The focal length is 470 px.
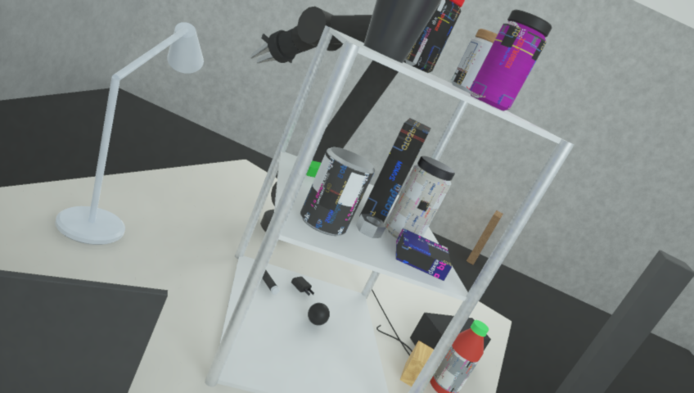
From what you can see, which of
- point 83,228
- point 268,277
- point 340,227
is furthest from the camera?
point 268,277

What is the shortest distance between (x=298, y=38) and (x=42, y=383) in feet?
2.781

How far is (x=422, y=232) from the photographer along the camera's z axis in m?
0.770

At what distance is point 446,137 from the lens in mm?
962

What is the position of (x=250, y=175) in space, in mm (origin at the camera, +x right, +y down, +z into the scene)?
(-305, -66, 1485)

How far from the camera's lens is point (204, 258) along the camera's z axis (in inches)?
38.07

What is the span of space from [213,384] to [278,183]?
31.6cm

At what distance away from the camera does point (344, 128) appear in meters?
1.072

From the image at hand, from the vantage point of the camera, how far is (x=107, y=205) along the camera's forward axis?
39.18 inches

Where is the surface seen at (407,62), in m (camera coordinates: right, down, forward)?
(0.103, -0.230, 0.813)

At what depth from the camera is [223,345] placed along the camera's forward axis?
657 mm

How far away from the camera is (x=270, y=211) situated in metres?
1.219

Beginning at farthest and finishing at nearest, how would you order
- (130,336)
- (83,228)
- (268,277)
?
(268,277) → (83,228) → (130,336)

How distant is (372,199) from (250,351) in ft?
1.045

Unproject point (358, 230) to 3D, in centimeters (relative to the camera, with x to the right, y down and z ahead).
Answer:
(1.8, 5.3, 73.5)

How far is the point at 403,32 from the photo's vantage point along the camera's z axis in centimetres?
65.1

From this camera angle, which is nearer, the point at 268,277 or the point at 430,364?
the point at 430,364

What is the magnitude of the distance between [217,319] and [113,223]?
293 mm

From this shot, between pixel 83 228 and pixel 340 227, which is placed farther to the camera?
pixel 83 228

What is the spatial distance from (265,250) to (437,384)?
0.486 meters

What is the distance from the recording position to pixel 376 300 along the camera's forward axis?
1.106m

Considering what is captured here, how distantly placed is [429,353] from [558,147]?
1.556ft

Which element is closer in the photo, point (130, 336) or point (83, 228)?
point (130, 336)
